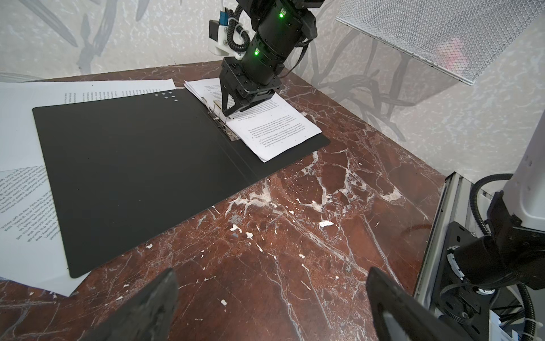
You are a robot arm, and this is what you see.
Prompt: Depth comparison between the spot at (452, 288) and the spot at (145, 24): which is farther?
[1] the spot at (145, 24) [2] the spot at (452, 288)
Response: 1

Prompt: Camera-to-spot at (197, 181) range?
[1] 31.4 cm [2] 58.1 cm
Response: 1

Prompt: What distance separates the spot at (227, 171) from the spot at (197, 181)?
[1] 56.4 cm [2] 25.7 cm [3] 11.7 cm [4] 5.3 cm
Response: 4

